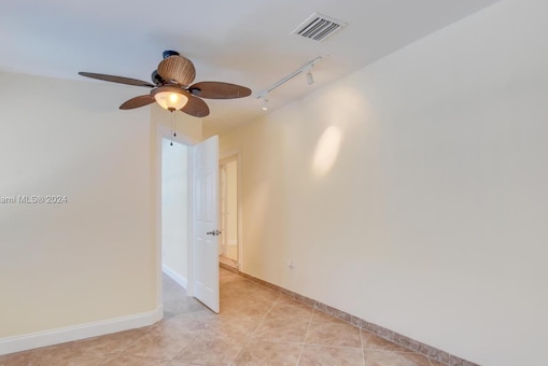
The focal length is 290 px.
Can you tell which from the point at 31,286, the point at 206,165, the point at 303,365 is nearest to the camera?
the point at 303,365

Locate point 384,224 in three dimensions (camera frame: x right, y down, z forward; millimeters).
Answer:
(1071, 406, 2759)

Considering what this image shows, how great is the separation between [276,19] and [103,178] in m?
2.30

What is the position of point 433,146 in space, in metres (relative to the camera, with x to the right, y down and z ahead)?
(1.34, -0.30, 2.45)

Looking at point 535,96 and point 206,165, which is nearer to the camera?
point 535,96

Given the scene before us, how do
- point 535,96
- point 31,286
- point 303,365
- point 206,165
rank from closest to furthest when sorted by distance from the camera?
point 535,96 → point 303,365 → point 31,286 → point 206,165

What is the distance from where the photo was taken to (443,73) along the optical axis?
2423 millimetres

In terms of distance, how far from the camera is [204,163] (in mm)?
3773

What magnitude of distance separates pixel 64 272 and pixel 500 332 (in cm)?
378

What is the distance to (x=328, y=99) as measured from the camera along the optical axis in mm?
3445

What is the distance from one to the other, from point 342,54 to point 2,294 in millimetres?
3843

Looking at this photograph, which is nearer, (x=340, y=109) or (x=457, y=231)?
(x=457, y=231)

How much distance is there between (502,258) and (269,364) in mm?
1926

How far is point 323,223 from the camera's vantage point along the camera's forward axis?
3.44 m

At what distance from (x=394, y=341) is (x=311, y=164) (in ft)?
6.93

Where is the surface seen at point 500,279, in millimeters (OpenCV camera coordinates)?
(1596, 684, 1995)

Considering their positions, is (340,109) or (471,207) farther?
(340,109)

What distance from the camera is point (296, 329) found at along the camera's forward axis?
2.93m

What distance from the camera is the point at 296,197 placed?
387cm

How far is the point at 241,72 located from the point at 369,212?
1.94m

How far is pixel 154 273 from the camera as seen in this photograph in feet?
10.6

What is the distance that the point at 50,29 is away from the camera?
222 cm

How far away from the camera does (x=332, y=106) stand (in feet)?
11.2
